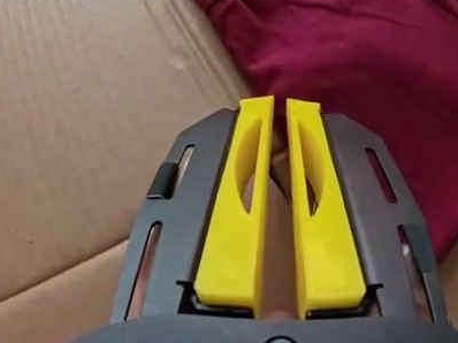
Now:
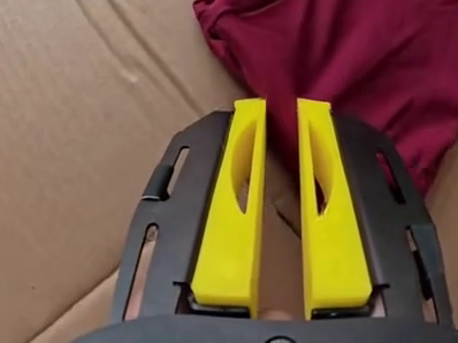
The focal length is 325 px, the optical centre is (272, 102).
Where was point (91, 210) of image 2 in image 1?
[111, 175]
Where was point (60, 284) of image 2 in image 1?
[59, 242]
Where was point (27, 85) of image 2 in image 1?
[80, 56]
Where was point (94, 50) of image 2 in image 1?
[148, 37]
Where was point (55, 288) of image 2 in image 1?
[53, 244]
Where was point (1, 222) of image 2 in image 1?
[21, 170]
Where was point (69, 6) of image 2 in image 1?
out of view
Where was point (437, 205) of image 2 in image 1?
out of view
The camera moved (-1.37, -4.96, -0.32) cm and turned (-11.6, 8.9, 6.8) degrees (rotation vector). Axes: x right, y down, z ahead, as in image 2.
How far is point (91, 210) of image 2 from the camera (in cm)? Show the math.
Same point in image 1: (111, 175)
Lens distortion: too large to triangulate
Depth by eye ≈ 19.8 cm
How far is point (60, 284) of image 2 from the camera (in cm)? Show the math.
Same point in image 1: (59, 242)
Lens distortion: too large to triangulate
Depth by eye ≈ 17.4 cm
